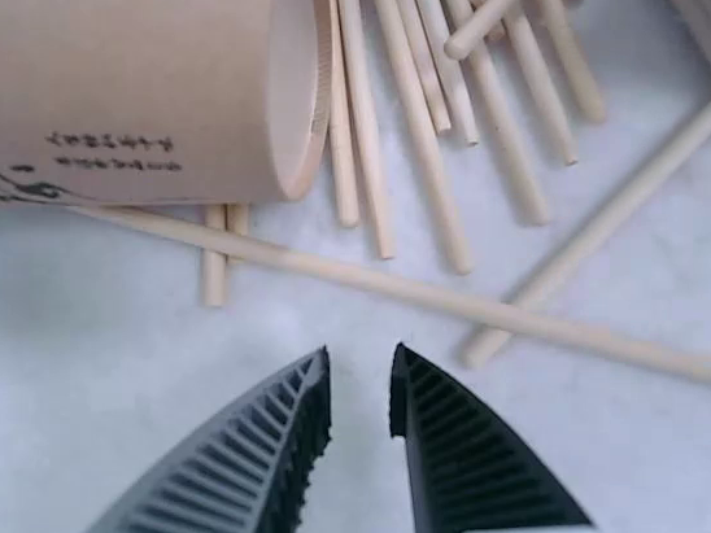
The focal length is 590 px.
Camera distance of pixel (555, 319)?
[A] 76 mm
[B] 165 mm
[B] 165 mm
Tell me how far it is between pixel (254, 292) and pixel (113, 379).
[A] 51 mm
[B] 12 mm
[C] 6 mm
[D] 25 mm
[A] 51 mm
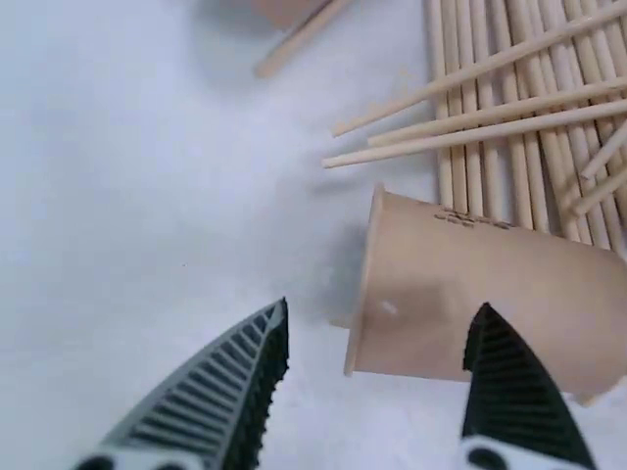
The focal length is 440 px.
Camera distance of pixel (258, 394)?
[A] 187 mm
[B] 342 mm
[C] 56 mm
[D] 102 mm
[D] 102 mm
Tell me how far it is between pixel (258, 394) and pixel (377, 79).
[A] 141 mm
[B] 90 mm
[A] 141 mm
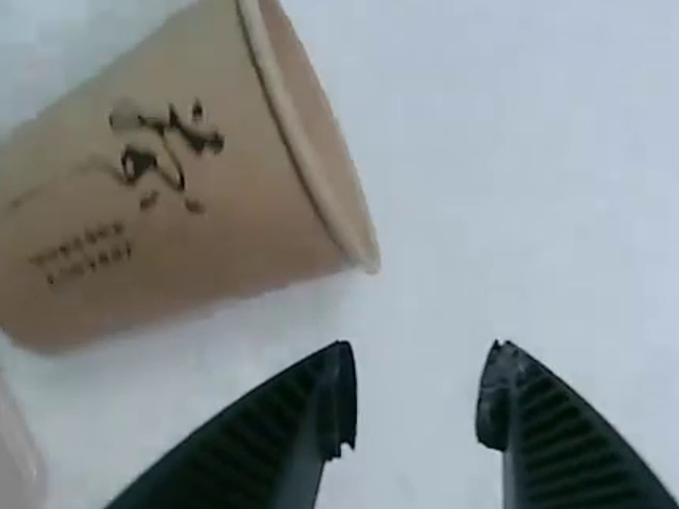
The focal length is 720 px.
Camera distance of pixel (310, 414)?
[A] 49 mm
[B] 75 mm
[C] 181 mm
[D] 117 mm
[D] 117 mm
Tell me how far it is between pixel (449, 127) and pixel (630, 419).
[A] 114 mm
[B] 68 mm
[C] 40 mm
[A] 114 mm
